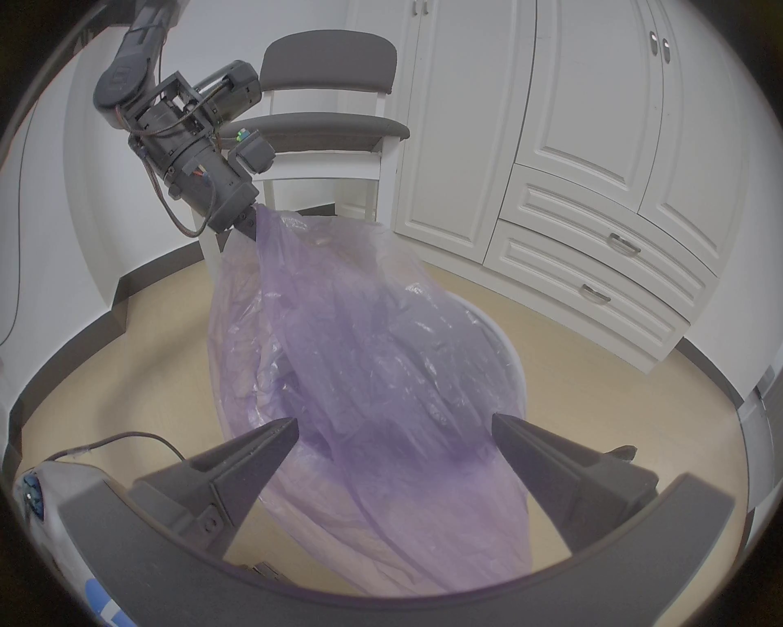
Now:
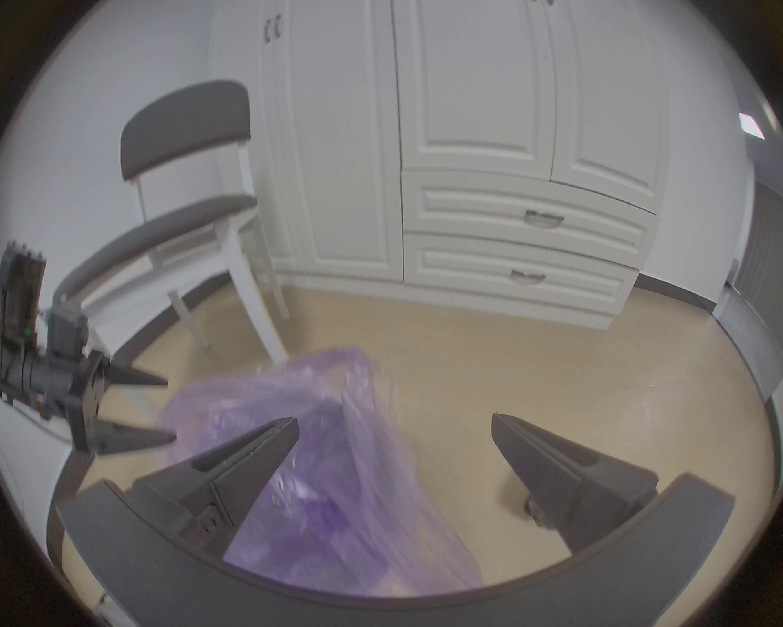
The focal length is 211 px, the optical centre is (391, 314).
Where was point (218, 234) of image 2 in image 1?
[384, 148]
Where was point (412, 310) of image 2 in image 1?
[482, 293]
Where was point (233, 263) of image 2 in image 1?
[385, 176]
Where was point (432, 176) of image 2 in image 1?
[539, 177]
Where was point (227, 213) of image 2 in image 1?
[397, 135]
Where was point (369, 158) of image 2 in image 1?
[487, 145]
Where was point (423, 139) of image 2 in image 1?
[540, 143]
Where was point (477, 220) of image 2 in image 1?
[567, 228]
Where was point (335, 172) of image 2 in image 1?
[452, 148]
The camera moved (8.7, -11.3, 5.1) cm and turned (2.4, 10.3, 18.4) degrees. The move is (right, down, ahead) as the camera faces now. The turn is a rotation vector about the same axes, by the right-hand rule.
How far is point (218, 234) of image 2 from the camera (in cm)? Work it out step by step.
Match in image 1: (384, 148)
Lens distortion: too large to triangulate
Estimated depth ≈ 21.3 cm
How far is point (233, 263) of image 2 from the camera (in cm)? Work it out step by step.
Match in image 1: (385, 176)
Lens distortion: too large to triangulate
Estimated depth ≈ 24.0 cm
